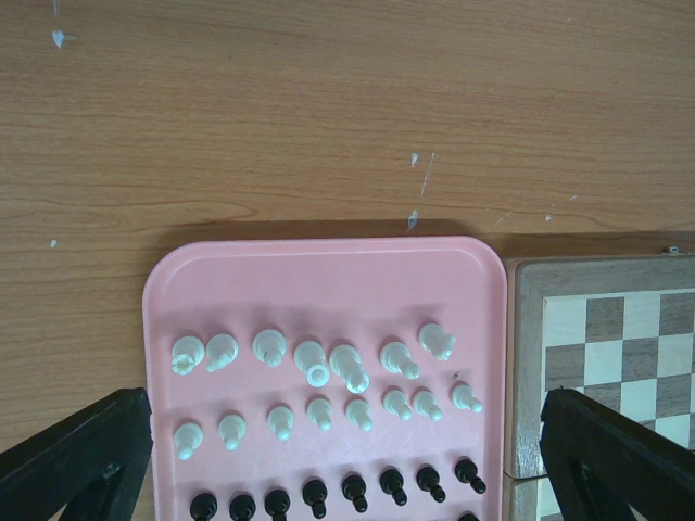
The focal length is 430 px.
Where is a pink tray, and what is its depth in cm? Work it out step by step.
Location: (363, 293)
Endpoints: (148, 378), (503, 378)
Size in pixels = 503 - 148 = 355 px
Actual size ≈ 22.1 cm
Distance from the camera = focal length * actual size / size in pixels = 430 * 22.1 / 355 = 26.8 cm
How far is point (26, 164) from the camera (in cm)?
22.1
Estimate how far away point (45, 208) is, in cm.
22.5
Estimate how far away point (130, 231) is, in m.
0.24
